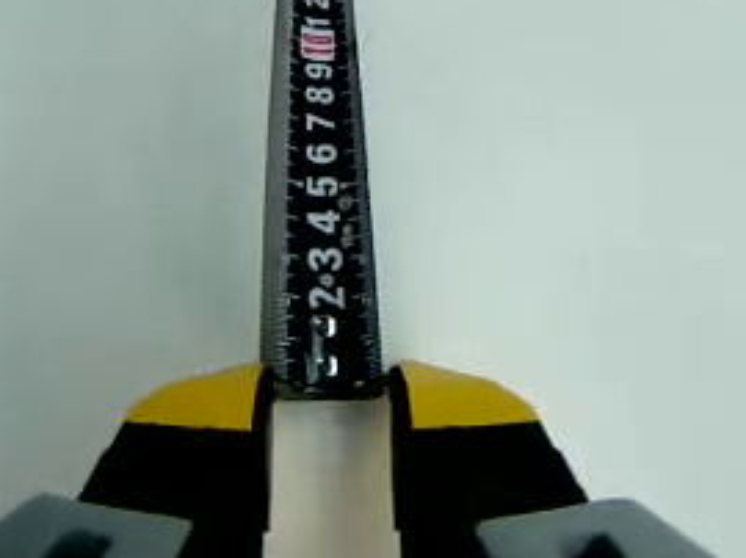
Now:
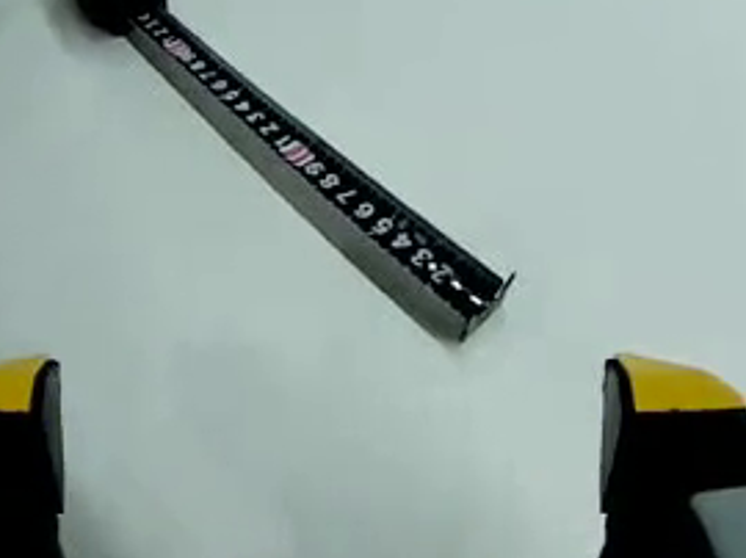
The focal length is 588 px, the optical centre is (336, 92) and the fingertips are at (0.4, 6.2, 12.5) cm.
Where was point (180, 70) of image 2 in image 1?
out of view
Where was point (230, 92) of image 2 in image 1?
out of view
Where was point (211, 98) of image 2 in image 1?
out of view
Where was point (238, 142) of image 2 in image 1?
[285, 2]
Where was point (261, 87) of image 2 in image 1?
out of view
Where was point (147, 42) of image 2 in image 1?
out of view
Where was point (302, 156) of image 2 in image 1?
[321, 49]
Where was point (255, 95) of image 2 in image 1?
out of view
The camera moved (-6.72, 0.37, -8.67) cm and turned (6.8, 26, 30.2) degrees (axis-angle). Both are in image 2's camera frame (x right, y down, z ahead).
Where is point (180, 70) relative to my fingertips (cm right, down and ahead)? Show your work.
Match in image 1: out of view, so can't triangulate
Depth ≈ 29.1 cm
Right of the camera ≈ -7.9 cm
Down from the camera ≈ -1.1 cm
From the fingertips = (right, down, depth) − fingertips = (-7.9, -1.1, 29.1) − (0.4, 6.2, 12.5) = (-8.3, -7.3, 16.6) cm
Would closing now pinch that exact spot? no
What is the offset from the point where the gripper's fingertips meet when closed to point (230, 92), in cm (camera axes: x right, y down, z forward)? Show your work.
Match in image 1: out of view, so can't triangulate
Depth ≈ 28.0 cm
Right of the camera = (x − centre x) × depth ÷ focal length = (230 − 336) × 28.0 ÷ 588 = -5.0 cm
Down from the camera = (y − centre y) × depth ÷ focal length = (92 − 92) × 28.0 ÷ 588 = 0.0 cm
From the fingertips = (right, down, depth) − fingertips = (-5.0, 0.0, 28.0) − (0.4, 6.2, 12.5) = (-5.4, -6.2, 15.5) cm
Would closing now pinch that exact spot? no
